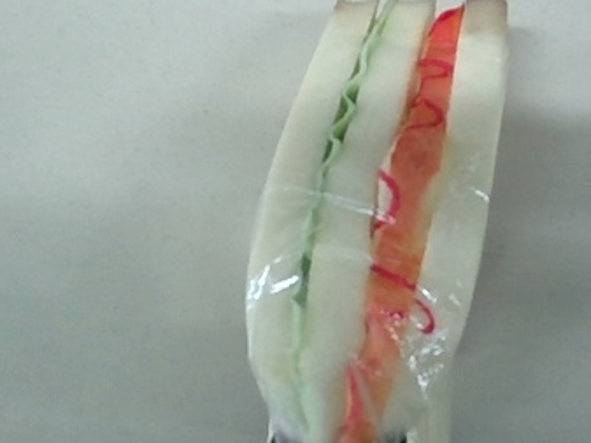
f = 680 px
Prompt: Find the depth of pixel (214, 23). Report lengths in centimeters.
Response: 21.4 cm

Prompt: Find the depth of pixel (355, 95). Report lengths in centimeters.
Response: 14.8 cm

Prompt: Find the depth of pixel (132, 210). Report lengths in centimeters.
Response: 23.7 cm

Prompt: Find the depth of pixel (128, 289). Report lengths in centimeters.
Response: 24.7 cm

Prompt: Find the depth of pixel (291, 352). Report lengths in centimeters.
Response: 12.7 cm

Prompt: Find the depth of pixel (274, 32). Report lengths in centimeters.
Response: 21.2 cm

